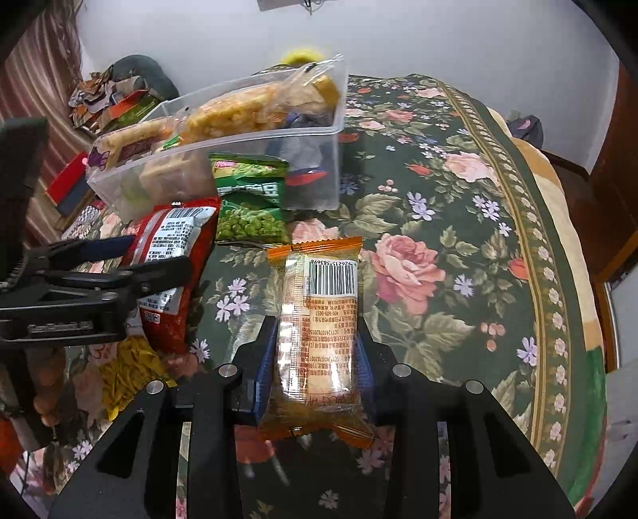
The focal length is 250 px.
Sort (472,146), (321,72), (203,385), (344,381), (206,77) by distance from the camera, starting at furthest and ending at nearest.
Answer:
(206,77) → (472,146) → (321,72) → (344,381) → (203,385)

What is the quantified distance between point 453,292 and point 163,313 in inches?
6.86

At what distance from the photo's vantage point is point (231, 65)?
3.402ft

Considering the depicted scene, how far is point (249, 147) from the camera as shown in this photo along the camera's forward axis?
13.6cm

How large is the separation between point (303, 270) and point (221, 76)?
63.24 inches

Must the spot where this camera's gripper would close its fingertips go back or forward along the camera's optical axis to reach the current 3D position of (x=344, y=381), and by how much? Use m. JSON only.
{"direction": "back", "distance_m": 0.042}

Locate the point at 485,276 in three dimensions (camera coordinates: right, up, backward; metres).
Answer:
(0.111, -0.007, -0.129)

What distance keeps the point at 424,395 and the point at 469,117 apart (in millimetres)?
377

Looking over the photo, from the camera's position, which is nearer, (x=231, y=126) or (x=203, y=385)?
(x=203, y=385)

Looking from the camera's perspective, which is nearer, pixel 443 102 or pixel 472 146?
pixel 472 146

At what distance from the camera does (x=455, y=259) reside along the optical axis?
140 mm

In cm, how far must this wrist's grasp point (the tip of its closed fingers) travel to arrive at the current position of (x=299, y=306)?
3.1

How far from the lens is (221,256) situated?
6.56 inches

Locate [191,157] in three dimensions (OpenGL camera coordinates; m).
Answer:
(-0.084, 0.075, -0.146)

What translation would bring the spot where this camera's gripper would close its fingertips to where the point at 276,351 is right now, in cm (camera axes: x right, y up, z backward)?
(-1.6, 0.1, 3.4)

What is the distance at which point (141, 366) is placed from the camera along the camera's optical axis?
0.11 m

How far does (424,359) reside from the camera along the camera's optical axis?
0.11 m

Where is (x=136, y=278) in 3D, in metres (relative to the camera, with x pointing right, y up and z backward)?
(-0.089, -0.007, -0.103)

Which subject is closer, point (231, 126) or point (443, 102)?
point (231, 126)

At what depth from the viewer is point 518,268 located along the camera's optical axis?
126mm

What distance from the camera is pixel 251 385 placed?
70mm

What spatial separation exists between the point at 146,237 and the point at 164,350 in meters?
0.08

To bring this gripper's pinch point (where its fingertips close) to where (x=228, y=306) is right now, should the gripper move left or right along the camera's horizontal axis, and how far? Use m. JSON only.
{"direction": "left", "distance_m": 0.052}

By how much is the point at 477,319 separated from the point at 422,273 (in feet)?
0.15

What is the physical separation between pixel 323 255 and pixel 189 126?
13.4cm

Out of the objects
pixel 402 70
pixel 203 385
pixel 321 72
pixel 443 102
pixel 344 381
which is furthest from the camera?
pixel 402 70

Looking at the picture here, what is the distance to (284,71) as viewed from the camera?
20.4cm
